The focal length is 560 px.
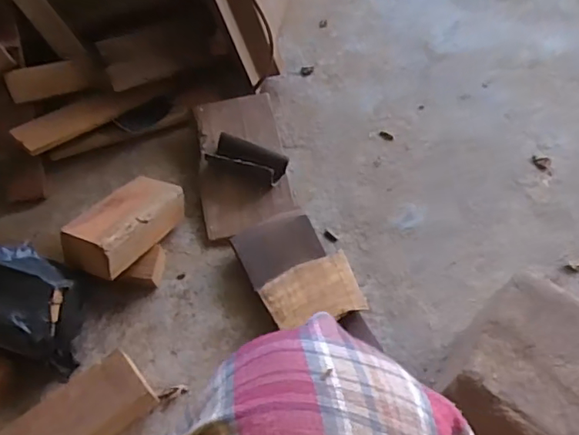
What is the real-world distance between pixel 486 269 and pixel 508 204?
10.7cm

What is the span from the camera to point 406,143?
2.637 feet

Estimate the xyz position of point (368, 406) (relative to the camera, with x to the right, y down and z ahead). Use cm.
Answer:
(2.5, 6.0, 17.8)

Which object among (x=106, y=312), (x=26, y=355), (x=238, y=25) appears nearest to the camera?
(x=26, y=355)

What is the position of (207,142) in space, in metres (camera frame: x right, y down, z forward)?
(-0.113, -0.104, 0.771)

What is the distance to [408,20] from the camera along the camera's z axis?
3.206 feet

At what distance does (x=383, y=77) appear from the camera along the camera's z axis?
2.874ft

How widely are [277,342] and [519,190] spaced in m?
0.648

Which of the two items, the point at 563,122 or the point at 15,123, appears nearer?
the point at 15,123

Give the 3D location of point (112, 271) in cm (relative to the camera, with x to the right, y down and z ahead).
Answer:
(-19.9, 6.1, 62.8)

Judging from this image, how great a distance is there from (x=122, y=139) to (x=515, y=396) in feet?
1.947

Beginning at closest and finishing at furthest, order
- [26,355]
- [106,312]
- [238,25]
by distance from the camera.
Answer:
[26,355] → [106,312] → [238,25]

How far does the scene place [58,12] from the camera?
0.784 meters

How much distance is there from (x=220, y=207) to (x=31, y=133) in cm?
26.2

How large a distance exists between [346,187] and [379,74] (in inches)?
8.74

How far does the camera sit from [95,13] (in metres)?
0.793

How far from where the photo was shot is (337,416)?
0.173 metres

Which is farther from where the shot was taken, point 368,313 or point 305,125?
point 305,125

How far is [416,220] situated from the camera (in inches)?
29.15

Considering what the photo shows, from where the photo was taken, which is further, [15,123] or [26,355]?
[15,123]

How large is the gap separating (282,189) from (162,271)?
7.35 inches

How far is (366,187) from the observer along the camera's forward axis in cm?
77.0

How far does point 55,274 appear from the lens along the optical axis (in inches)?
23.64
